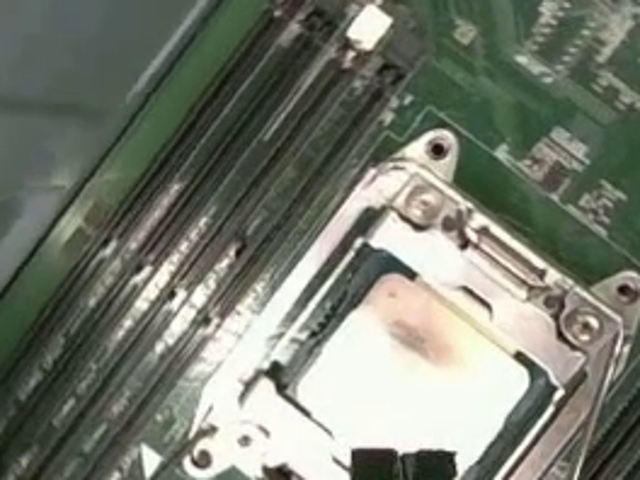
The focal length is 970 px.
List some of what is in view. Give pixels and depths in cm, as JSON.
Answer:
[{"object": "pale silvery square cpu", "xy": [398, 367], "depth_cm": 22.6}]

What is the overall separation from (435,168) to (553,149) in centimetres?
2.8

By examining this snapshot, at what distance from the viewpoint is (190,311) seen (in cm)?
23.5

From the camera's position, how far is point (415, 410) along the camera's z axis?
227mm

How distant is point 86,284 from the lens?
0.23 m

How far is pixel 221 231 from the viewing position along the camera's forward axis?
0.23 m

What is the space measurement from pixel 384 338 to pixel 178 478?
0.06 m

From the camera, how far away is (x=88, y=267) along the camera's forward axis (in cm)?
23.5

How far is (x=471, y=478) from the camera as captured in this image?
232 mm

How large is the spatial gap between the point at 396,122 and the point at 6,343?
10.9cm

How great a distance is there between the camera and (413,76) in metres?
0.23

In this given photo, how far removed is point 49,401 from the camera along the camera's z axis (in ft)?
0.79

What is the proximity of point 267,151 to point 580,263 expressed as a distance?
0.08 metres

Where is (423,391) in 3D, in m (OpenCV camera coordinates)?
(0.024, 0.034, 0.226)

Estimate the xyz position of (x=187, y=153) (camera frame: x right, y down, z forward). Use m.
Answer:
(-0.031, -0.021, 0.230)
